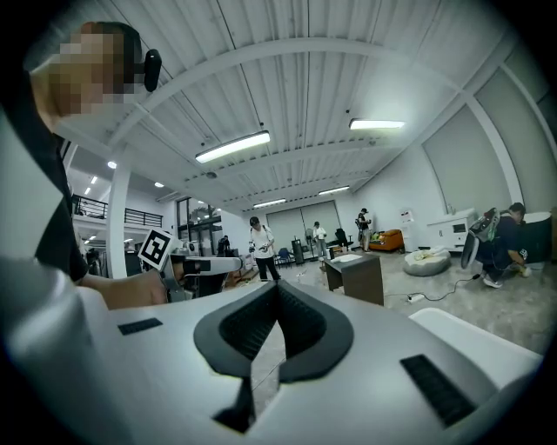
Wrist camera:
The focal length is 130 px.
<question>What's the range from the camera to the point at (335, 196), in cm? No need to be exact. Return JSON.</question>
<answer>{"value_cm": 505}</answer>
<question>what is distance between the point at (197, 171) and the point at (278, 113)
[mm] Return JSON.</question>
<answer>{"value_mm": 2046}</answer>
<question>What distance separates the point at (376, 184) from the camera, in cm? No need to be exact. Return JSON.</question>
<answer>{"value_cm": 393}</answer>
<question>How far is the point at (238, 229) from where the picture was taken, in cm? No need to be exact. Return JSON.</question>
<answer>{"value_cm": 531}</answer>
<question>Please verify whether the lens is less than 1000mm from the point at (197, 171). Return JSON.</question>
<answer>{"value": false}</answer>
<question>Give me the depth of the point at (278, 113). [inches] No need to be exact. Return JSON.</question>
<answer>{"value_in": 63}</answer>
